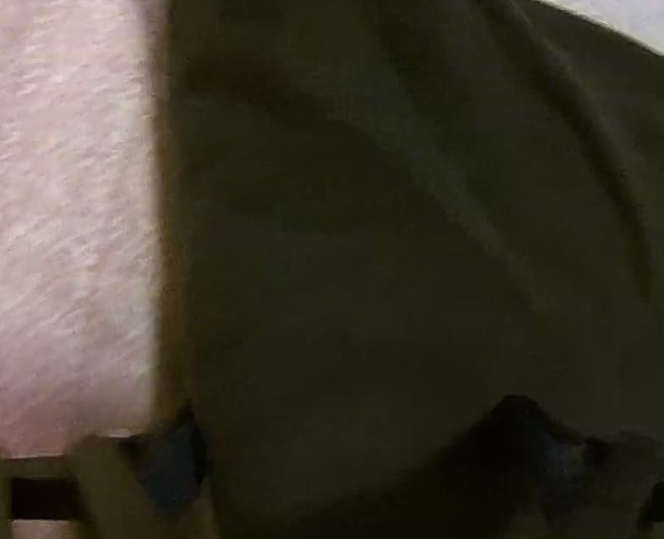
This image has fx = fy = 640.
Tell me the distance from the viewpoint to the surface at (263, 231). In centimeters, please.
Approximately 14.2 cm.
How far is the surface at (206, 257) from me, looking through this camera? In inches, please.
About 5.4 in.
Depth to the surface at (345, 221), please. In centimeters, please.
Its depth is about 14.8 cm.
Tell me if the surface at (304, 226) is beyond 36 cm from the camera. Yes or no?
No
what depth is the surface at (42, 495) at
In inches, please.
I'd estimate 3.5 in.
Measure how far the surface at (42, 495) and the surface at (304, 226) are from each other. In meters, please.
Somewhere around 0.083 m.
